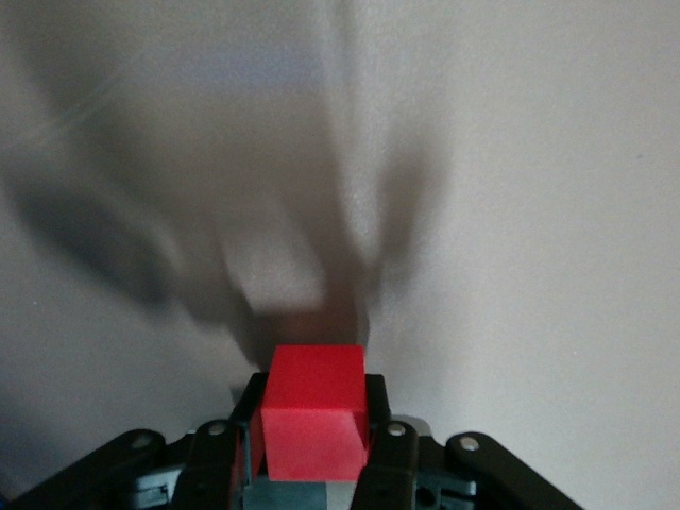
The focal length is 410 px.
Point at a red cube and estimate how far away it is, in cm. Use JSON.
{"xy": [312, 409], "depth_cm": 13.2}
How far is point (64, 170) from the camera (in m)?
0.124
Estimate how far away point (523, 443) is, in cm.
21.1
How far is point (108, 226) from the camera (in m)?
0.135
